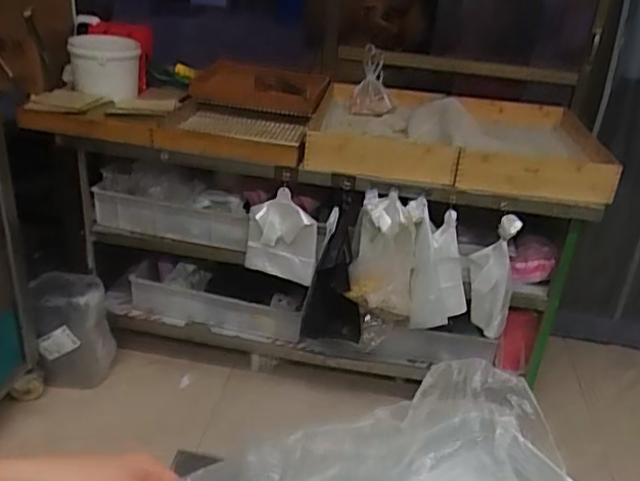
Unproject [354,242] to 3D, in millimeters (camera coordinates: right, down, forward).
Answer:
(96, 4, 1723)

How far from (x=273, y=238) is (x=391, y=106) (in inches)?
26.99

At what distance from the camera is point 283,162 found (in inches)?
68.44

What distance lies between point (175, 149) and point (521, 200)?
984mm

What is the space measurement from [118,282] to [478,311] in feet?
4.251

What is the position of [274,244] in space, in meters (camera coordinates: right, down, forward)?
(-0.134, 0.011, 1.820)

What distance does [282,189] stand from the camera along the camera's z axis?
1.722 m

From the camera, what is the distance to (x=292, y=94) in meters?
2.049

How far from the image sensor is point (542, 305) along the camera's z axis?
1846 millimetres

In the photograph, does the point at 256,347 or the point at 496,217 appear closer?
the point at 496,217

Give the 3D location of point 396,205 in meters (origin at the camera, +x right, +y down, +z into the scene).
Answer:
(0.207, -0.096, 1.678)

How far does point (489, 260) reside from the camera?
1696 mm

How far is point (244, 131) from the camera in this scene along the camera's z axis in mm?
1976

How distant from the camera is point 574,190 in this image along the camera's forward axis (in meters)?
1.627

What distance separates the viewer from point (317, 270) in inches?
71.14

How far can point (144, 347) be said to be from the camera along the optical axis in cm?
226.4

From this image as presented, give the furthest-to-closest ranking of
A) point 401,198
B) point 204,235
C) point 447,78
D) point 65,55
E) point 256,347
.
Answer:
point 447,78, point 65,55, point 256,347, point 204,235, point 401,198

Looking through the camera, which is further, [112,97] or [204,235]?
[112,97]

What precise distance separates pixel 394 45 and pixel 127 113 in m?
1.165

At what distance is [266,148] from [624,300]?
1616 millimetres

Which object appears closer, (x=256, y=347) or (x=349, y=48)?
(x=256, y=347)

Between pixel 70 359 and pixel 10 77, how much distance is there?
1117mm

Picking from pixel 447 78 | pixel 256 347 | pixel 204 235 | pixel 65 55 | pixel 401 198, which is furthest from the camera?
pixel 447 78
